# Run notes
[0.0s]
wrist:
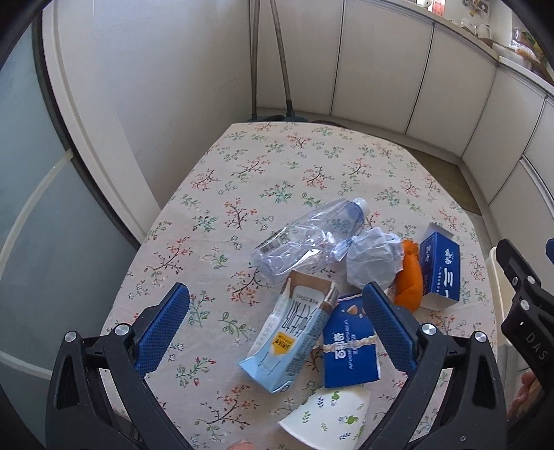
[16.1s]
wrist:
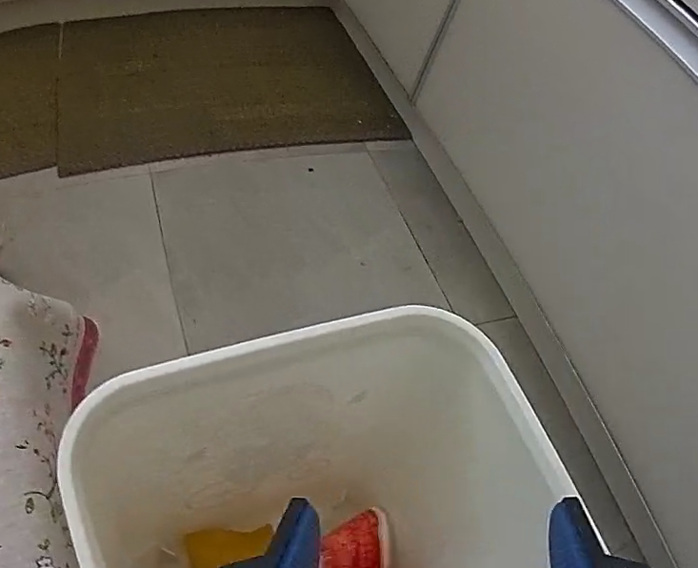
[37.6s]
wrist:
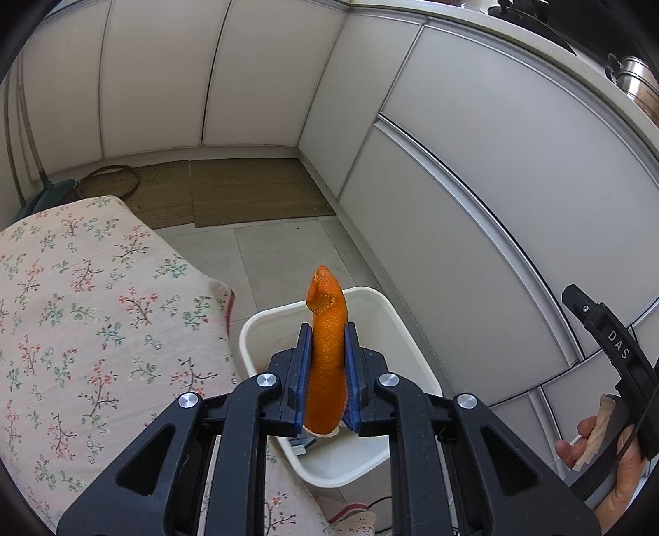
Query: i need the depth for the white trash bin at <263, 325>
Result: around 30.2 centimetres
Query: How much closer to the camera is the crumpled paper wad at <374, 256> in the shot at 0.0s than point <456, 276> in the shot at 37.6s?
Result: 28.6 centimetres
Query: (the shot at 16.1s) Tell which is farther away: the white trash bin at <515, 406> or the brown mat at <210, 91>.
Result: the brown mat
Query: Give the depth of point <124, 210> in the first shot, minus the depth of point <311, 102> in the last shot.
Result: -58.8 centimetres
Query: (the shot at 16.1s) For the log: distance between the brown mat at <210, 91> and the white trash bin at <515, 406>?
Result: around 69.2 centimetres
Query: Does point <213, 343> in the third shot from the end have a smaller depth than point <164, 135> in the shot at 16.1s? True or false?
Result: true
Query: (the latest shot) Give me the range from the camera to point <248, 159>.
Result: around 97.0 centimetres
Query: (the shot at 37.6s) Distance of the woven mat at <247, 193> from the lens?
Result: around 83.6 centimetres
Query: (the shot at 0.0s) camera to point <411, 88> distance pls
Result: around 68.7 centimetres
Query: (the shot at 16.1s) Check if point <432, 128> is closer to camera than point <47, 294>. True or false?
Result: false
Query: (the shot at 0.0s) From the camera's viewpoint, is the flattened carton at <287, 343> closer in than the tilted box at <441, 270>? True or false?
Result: true
